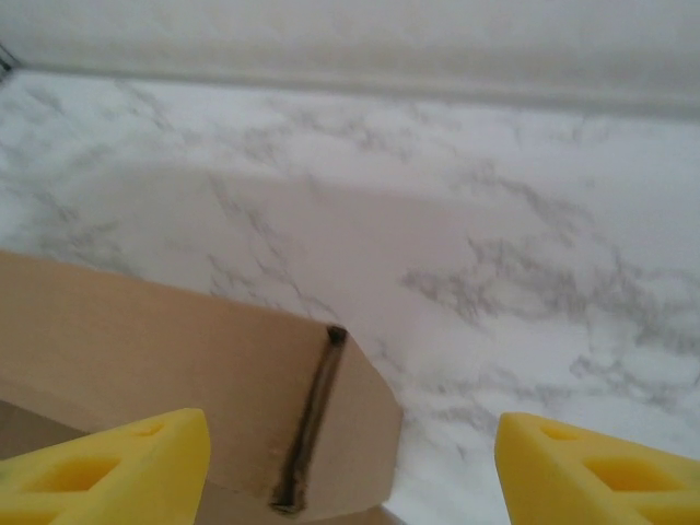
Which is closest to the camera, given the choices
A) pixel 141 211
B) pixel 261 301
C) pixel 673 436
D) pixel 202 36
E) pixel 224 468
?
pixel 224 468

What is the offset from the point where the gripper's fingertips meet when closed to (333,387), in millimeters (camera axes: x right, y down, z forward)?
(-6, 2, 42)

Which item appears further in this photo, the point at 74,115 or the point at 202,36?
the point at 74,115

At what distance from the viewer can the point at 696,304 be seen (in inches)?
9.96

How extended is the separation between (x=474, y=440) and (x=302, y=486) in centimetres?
15.3

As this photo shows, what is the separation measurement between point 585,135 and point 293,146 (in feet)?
0.77

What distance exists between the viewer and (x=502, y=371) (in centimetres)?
25.8

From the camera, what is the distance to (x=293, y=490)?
0.12 meters

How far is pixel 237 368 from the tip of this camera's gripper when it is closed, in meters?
0.06

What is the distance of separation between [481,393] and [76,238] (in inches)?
14.22

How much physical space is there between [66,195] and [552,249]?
0.43 m

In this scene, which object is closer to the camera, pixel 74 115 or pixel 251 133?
pixel 251 133

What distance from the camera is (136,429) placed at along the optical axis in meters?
0.08

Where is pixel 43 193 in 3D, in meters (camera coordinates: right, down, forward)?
(-0.302, -0.072, 0.420)

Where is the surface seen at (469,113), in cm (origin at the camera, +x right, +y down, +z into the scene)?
(9.9, -12.6, 35.5)

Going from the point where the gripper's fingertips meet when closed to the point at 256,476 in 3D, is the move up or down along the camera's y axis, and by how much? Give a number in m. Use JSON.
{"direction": "down", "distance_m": 0.024}

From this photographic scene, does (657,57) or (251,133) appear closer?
(657,57)

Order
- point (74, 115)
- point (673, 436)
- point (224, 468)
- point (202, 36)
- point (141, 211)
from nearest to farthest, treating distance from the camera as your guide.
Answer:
point (224, 468) < point (673, 436) < point (141, 211) < point (202, 36) < point (74, 115)

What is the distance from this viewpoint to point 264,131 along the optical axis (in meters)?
0.39

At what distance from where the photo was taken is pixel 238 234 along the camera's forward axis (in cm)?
34.6

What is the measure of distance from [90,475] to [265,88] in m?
0.41

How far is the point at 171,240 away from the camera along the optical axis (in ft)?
1.18

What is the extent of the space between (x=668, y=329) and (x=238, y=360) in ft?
0.81

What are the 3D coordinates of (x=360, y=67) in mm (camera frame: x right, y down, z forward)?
(10, -185, 398)

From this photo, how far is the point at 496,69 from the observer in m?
0.36

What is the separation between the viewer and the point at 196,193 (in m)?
0.38

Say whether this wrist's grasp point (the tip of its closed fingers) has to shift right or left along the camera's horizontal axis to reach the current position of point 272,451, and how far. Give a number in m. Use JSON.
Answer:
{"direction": "left", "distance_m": 0.023}
